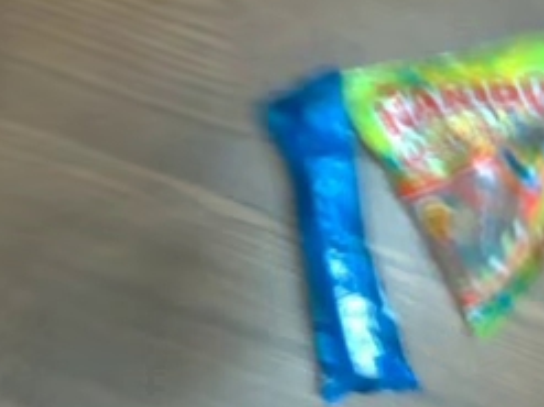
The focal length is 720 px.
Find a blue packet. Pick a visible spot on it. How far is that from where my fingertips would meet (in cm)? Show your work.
Where the fingertips would meet: at (264, 389), depth ≈ 9.5 cm
Blue packet: at (364, 366), depth ≈ 41.0 cm
Forward = object depth - fingertip depth = 41.0 - 9.5 = 31.5 cm
Right of the fingertips ≈ 5.4 cm
Down from the fingertips ≈ 9.8 cm
Distance = sqrt(forward^2 + right^2 + down^2) = sqrt(31.5^2 + 5.4^2 + 9.8^2) = 33.4 cm
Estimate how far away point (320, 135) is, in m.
0.415
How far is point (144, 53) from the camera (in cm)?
46.4
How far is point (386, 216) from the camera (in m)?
0.455
